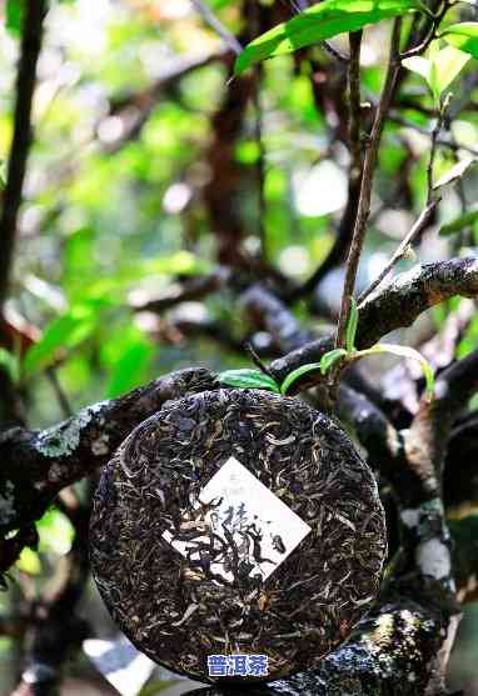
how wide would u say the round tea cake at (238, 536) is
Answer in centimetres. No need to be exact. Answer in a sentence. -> The real width of the round tea cake at (238, 536) is roughly 20 centimetres.
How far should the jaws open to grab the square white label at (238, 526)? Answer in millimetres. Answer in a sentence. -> To grasp the square white label at (238, 526), the gripper must open about 79 millimetres.
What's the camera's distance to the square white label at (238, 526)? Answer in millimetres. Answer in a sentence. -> The square white label at (238, 526) sits 1013 millimetres from the camera.
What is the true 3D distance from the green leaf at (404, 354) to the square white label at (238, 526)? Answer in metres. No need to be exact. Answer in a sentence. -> The actual distance between the green leaf at (404, 354) and the square white label at (238, 526) is close to 0.17 metres.
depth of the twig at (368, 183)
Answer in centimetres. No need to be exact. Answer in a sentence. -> The camera sees the twig at (368, 183) at a depth of 102 centimetres.
